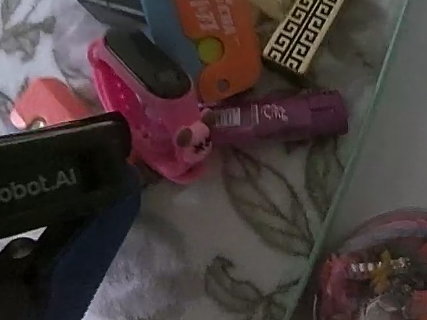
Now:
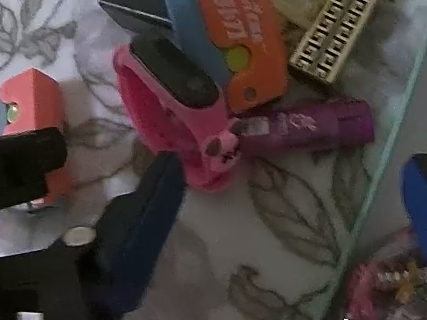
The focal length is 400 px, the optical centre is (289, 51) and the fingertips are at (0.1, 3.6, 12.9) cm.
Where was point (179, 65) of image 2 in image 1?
[152, 57]
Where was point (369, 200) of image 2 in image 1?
[340, 190]
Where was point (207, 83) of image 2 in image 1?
[179, 75]
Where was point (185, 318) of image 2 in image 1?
[162, 309]
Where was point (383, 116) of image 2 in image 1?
[358, 107]
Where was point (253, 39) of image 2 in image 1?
[224, 31]
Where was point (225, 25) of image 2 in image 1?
[197, 17]
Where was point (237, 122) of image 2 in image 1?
[209, 112]
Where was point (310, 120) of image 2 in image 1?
[281, 111]
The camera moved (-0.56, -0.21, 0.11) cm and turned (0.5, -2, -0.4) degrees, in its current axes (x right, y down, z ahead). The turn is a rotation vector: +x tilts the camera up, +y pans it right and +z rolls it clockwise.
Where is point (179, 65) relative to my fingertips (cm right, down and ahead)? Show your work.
Match in image 1: (152, 57)
Lens distortion: too large to triangulate
Depth by eye ≈ 14.0 cm
Right of the camera = (x - centre x) × depth / focal length = (179 - 289) × 14.0 / 400 = -3.9 cm
Down from the camera = (y - centre y) × depth / focal length = (65 - 51) × 14.0 / 400 = 0.5 cm
Offset = (right, down, depth) - fingertips = (-3.9, 0.5, 14.0) - (0.1, 3.6, 12.9) = (-4.0, -3.1, 1.1) cm
Between the fingers? no
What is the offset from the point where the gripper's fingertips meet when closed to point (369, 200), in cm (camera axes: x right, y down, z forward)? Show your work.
Match in image 1: (340, 190)
Lens distortion: too large to triangulate
Depth by eye ≈ 12.2 cm
Right of the camera ≈ 2.6 cm
Down from the camera ≈ 4.8 cm
Offset = (right, down, depth) - fingertips = (2.6, 4.8, 12.2) - (0.1, 3.6, 12.9) = (2.5, 1.2, -0.7) cm
Between the fingers? maybe
